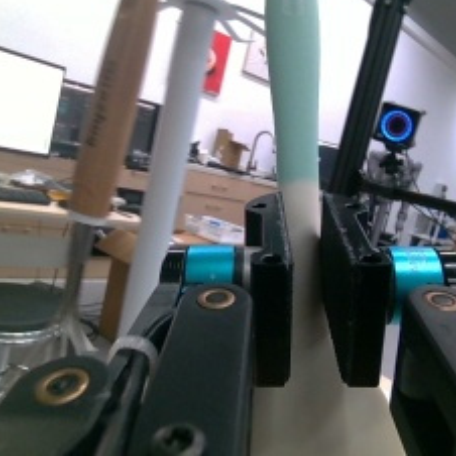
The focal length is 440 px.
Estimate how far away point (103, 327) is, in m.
2.073
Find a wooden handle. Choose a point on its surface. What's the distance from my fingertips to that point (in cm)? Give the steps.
Where the fingertips would meet: at (297, 242), depth: about 11.4 cm
Wooden handle: at (109, 118), depth: about 18.9 cm
Ahead = object depth - fingertip depth = 18.9 - 11.4 = 7.5 cm
Right of the fingertips: about -7.5 cm
Down from the fingertips: about -4.8 cm
Total distance = sqrt(ahead^2 + right^2 + down^2) = sqrt(7.5^2 + (-7.5)^2 + (-4.8)^2) = 11.6 cm
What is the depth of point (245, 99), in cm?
372.2
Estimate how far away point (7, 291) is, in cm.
129.9
